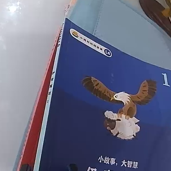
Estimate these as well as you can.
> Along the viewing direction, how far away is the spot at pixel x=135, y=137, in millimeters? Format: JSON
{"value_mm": 143}
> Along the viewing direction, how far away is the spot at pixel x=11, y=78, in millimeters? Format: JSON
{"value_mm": 144}
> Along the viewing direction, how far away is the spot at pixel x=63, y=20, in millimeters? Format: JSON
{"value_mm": 203}
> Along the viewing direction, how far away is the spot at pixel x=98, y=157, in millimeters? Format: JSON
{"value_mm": 122}
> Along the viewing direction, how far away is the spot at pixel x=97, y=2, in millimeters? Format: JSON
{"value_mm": 257}
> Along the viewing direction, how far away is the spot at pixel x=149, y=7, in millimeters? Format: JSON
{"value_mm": 355}
